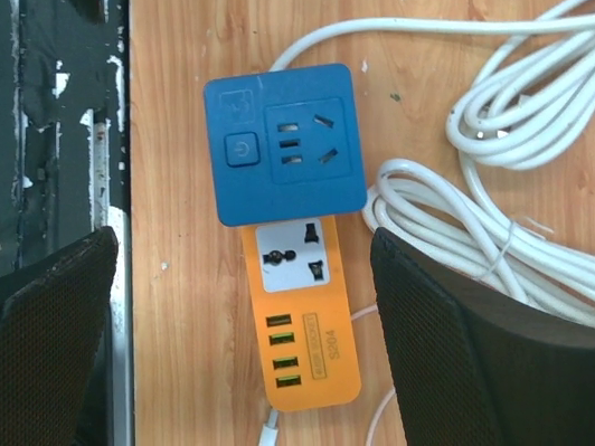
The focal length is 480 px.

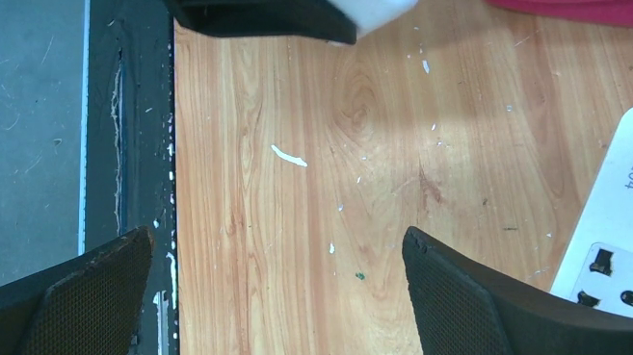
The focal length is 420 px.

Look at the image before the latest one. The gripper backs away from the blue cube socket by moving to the left.
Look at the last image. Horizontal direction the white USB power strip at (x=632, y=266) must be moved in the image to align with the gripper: left.
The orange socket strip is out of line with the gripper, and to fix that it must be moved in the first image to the left.
